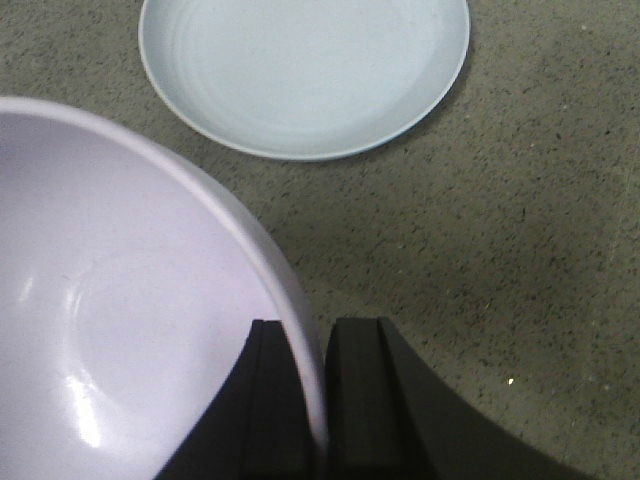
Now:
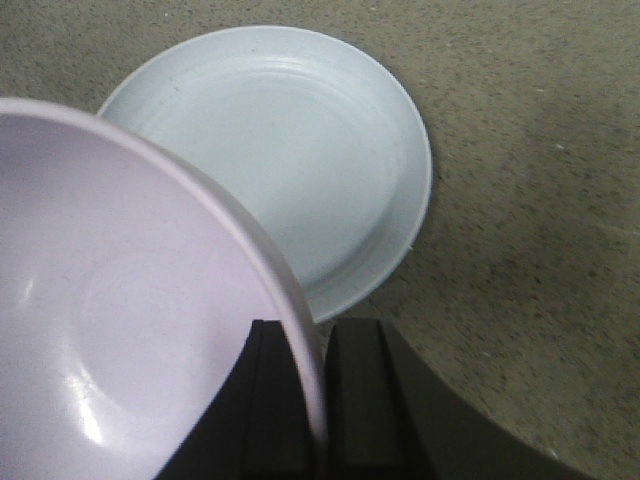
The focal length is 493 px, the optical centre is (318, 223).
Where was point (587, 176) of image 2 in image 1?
[607, 52]
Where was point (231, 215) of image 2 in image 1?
moved
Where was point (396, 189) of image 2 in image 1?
[433, 53]
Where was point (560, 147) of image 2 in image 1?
[583, 27]
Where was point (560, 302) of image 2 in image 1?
[578, 154]
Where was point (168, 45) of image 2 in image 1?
out of view
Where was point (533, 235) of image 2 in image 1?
[556, 99]
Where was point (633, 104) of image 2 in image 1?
out of view
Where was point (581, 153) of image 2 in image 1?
[602, 32]
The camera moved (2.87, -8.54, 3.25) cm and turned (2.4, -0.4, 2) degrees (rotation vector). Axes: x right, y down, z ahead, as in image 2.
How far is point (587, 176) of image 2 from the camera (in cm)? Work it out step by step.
In image 1: (607, 52)
Lens distortion: small
With the camera's turn undone = (607, 52) rotated by (-2.4, 0.4, -2) degrees = (602, 64)
Parallax in y = 64 - 176 = -112 px
Pixels from centre = 64 - 223 = -159 px
Depth = (focal length * move down - pixels from centre * move ahead) / parallax = (493 * (-8.54) - (-159) * 3.25) / (-112) = (-4210.22 - (-516.75)) / (-112) = -3693.47 / (-112) = 33.0 cm
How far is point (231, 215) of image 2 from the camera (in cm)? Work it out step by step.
In image 1: it moved, so can't triangulate
Depth by eye: about 9.8 cm
